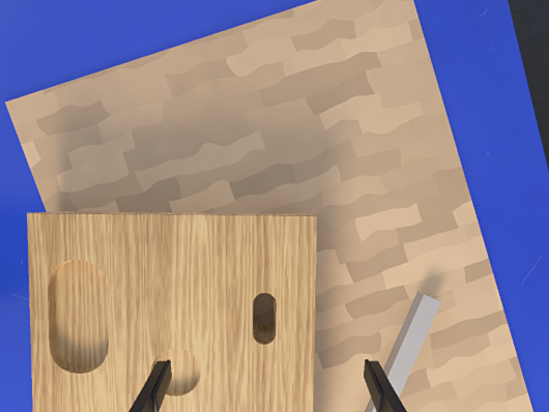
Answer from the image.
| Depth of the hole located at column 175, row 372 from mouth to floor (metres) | 0.004 |
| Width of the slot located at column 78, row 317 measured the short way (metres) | 0.032 |
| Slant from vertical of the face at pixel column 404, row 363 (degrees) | 90 |
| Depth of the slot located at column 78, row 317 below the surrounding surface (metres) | 0.007 |
